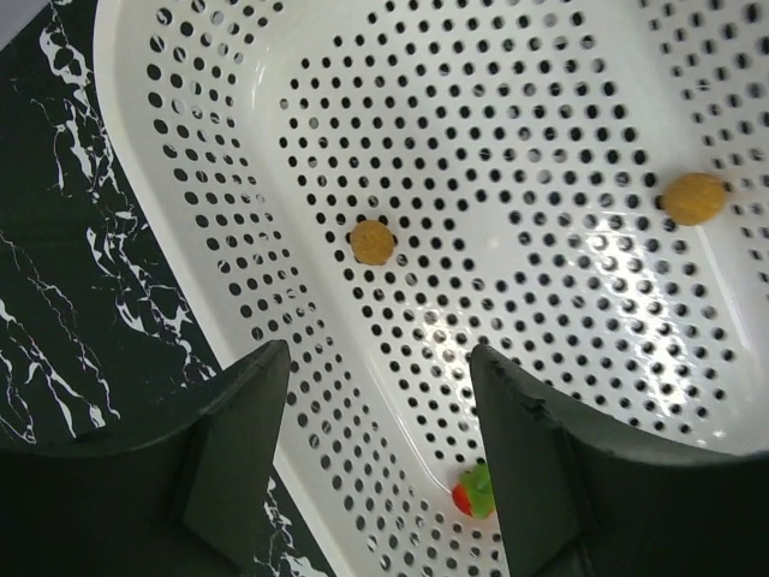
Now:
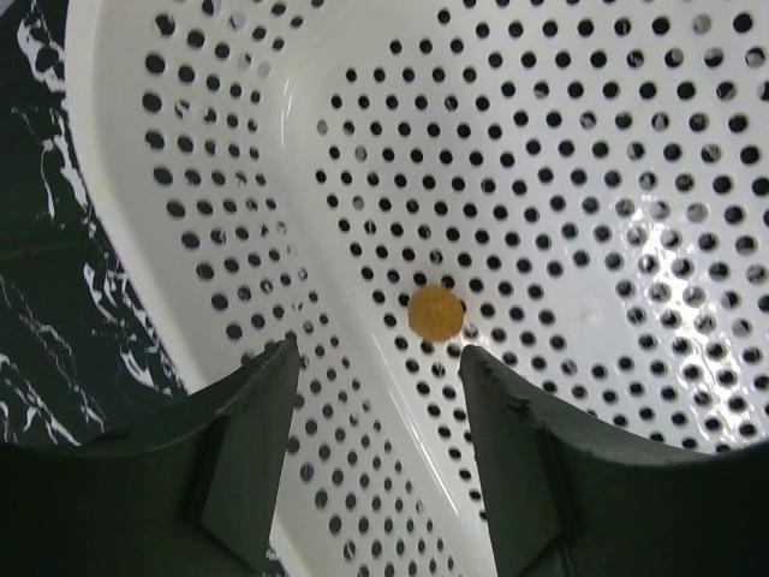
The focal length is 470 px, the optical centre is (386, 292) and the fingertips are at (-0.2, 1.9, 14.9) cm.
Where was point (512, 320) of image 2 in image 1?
[433, 248]
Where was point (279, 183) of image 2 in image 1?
[251, 147]
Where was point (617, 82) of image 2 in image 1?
[496, 62]
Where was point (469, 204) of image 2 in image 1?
[396, 158]
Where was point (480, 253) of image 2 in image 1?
[406, 195]
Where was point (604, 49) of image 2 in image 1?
[487, 39]
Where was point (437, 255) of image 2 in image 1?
[374, 199]
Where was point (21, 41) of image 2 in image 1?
[42, 44]
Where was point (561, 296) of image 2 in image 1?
[469, 226]
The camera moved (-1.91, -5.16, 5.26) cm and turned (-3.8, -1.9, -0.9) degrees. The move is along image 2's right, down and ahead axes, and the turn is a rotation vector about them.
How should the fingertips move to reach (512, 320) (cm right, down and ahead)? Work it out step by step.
Match in image 1: (433, 248)
Lens distortion: small
With the camera's turn undone = (433, 248) rotated by (3.8, 1.9, 0.9) degrees = (450, 217)
Disparity in y = 217 - 320 = -103 px
Pixels from centre = 217 - 292 = -75 px
Depth = (focal length * move down - pixels from centre * move ahead) / disparity = (470 * (-5.16) - (-75) * 5.26) / (-103) = (-2425.2 - (-394.5)) / (-103) = -2030.7 / (-103) = 19.7 cm
Right of the camera = (x - centre x) * depth / focal length = (512 - 386) * 19.7 / 470 = 5.3 cm
Down from the camera = (y - centre y) * depth / focal length = (320 - 292) * 19.7 / 470 = 1.2 cm
From the fingertips = (right, down, depth) - fingertips = (5.3, 1.2, 19.7) - (-0.2, 1.9, 14.9) = (5.5, -0.7, 4.8) cm
Between the fingers? no
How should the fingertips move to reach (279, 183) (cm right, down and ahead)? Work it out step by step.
Match in image 1: (251, 147)
Lens distortion: small
With the camera's turn undone = (251, 147) rotated by (3.8, 1.9, 0.9) degrees = (267, 112)
Disparity in y = 112 - 183 = -71 px
Pixels from centre = 112 - 292 = -180 px
Depth = (focal length * move down - pixels from centre * move ahead) / disparity = (470 * (-5.16) - (-180) * 5.26) / (-71) = (-2425.2 - (-946.8)) / (-71) = -1478.4 / (-71) = 20.8 cm
Right of the camera = (x - centre x) * depth / focal length = (279 - 386) * 20.8 / 470 = -4.7 cm
Down from the camera = (y - centre y) * depth / focal length = (183 - 292) * 20.8 / 470 = -4.8 cm
From the fingertips = (right, down, depth) - fingertips = (-4.7, -4.8, 20.8) - (-0.2, 1.9, 14.9) = (-4.5, -6.7, 5.9) cm
Between the fingers? no
